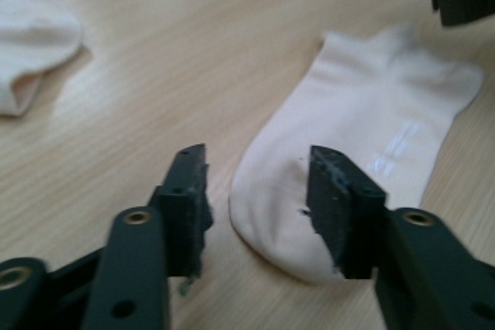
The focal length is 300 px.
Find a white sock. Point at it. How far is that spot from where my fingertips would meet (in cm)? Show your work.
Where the fingertips would meet: pixel (255, 182), depth: about 11.2 cm
White sock: pixel (378, 98), depth: about 17.2 cm
Forward = object depth - fingertip depth = 17.2 - 11.2 = 6.0 cm
Right of the fingertips: about 7.7 cm
Down from the fingertips: about -4.5 cm
Total distance = sqrt(forward^2 + right^2 + down^2) = sqrt(6.0^2 + 7.7^2 + (-4.5)^2) = 10.7 cm
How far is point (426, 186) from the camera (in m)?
0.142
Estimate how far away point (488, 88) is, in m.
0.191
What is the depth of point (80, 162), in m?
0.132
